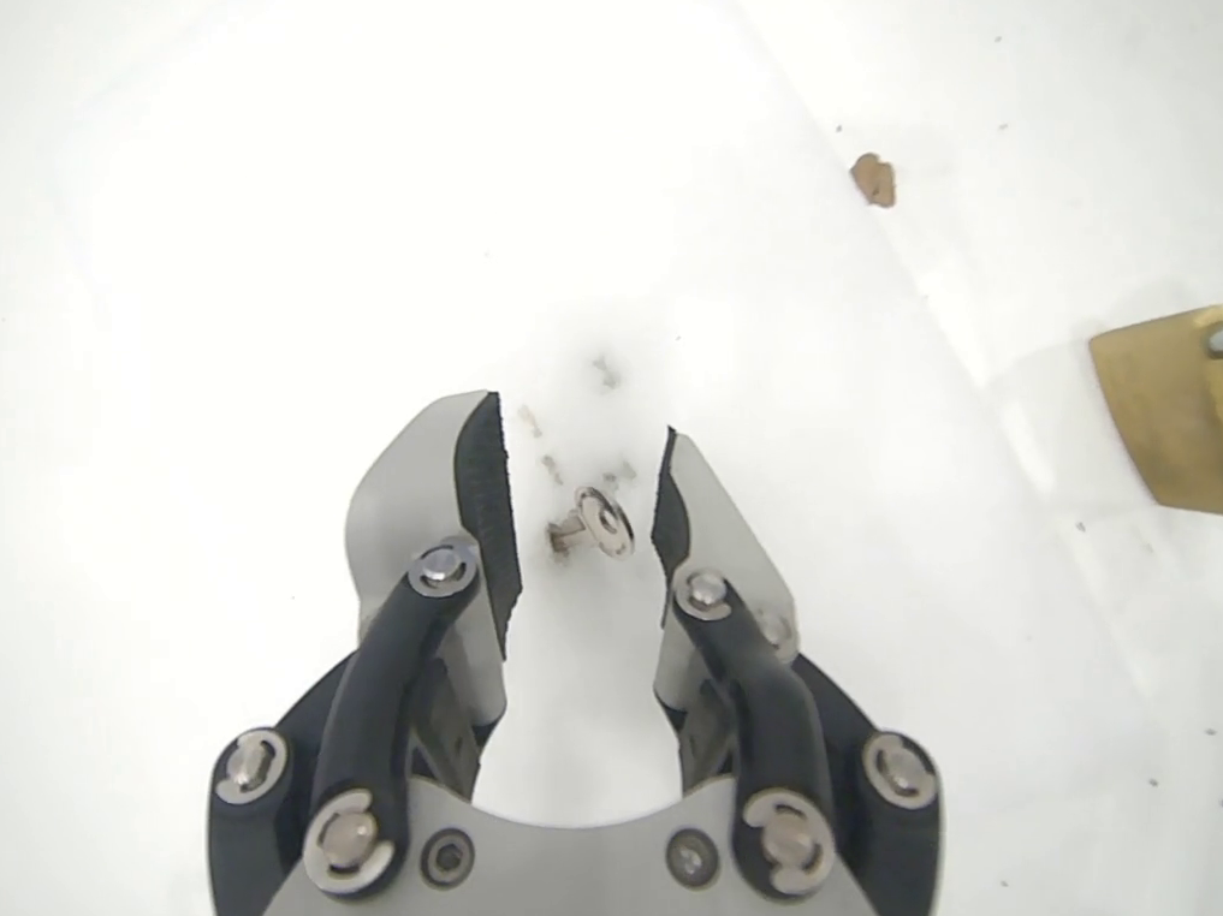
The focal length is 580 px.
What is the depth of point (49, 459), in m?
0.177
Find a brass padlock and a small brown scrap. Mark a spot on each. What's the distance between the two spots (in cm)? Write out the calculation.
Brass padlock: pixel (1194, 415), depth ~ 11.1 cm
Small brown scrap: pixel (871, 179), depth ~ 14.2 cm
Difference across the image ~ 8.2 cm
Depth difference = 14.2 - 11.1 = 3.1 cm
Distance = sqrt(difference across the image**2 + depth difference**2) = sqrt(8.2**2 + 3.1**2) = 8.8 cm
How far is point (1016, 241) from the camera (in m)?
0.138
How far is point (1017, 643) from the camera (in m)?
0.138
